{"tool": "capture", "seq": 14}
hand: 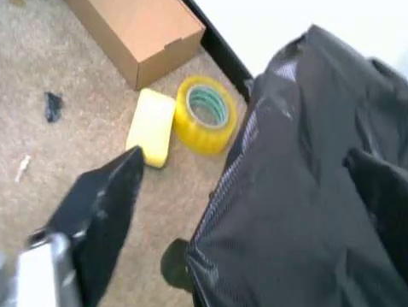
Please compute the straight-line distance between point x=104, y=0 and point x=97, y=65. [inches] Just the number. 4.0
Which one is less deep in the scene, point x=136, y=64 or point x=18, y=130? point x=18, y=130
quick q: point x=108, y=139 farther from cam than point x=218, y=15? no
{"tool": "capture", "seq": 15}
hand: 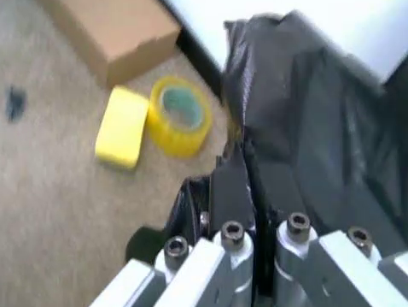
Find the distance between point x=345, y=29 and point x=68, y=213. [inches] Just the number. 18.4
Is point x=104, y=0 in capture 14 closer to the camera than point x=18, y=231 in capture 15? no
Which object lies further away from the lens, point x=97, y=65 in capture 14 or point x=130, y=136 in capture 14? point x=97, y=65 in capture 14
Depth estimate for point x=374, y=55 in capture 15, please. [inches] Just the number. 16.2
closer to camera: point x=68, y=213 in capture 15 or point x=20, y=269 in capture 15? point x=20, y=269 in capture 15
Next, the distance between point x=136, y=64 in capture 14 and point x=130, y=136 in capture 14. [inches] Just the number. 4.6
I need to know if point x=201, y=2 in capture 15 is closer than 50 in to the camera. yes
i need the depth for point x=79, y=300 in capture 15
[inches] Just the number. 13.9
